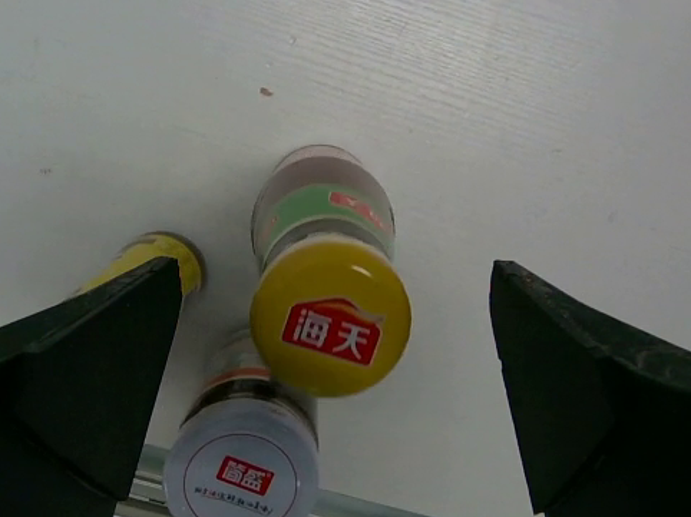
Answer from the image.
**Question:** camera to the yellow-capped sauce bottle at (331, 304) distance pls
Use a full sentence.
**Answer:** The range from the camera to the yellow-capped sauce bottle at (331, 304) is 4.4 inches.

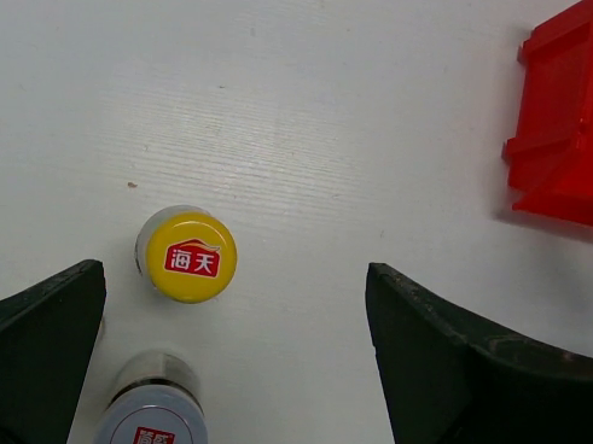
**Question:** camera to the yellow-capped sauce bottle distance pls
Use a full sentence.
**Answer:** The range from the camera to the yellow-capped sauce bottle is 6.6 inches.

